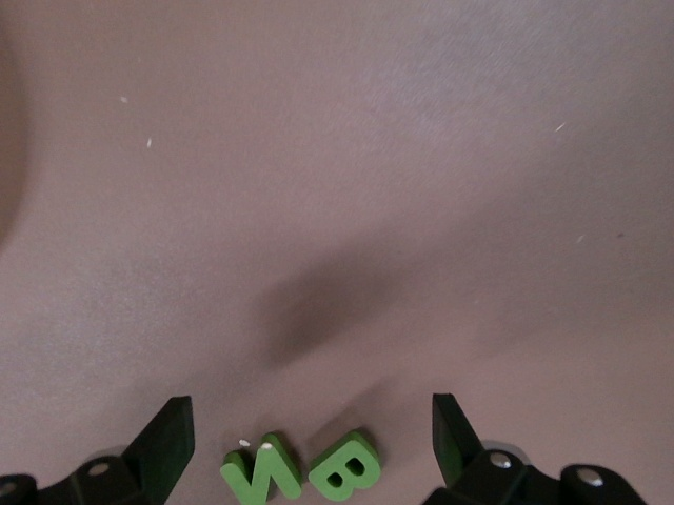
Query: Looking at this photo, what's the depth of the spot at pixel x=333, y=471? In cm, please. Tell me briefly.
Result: From the lens, the spot at pixel x=333, y=471 is about 19.2 cm away.
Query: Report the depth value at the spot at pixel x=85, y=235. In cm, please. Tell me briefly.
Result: Relative to the camera, the spot at pixel x=85, y=235 sits at a depth of 18.1 cm.
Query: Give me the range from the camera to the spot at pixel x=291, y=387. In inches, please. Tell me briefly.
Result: Along the camera's viewing axis, the spot at pixel x=291, y=387 is 7.6 in out.
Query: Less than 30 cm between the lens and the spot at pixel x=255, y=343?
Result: Yes
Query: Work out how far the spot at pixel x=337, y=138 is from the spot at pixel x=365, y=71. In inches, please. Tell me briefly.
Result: The distance from the spot at pixel x=337, y=138 to the spot at pixel x=365, y=71 is 1.2 in.
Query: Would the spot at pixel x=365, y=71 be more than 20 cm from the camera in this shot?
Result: No
